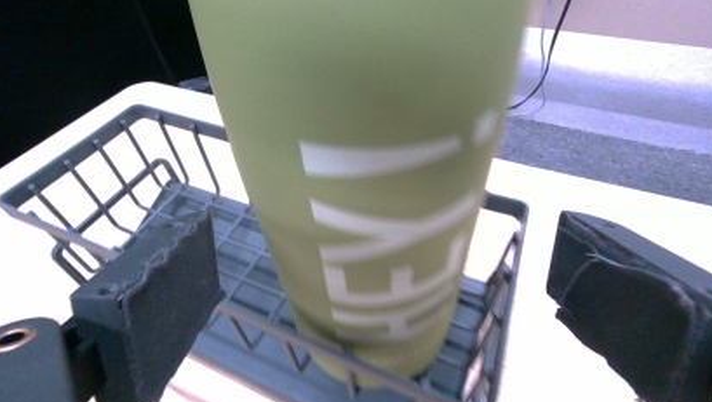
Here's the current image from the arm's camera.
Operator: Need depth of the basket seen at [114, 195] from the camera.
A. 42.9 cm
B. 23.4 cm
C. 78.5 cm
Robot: B. 23.4 cm
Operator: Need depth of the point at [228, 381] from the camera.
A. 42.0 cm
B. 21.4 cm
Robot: B. 21.4 cm
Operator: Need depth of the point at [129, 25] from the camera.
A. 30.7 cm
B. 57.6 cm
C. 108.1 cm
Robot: C. 108.1 cm
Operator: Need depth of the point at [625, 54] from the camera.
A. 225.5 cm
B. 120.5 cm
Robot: B. 120.5 cm
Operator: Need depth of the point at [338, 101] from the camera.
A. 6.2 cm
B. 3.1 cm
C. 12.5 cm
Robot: A. 6.2 cm
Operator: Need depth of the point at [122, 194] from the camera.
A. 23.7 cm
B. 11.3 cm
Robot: A. 23.7 cm
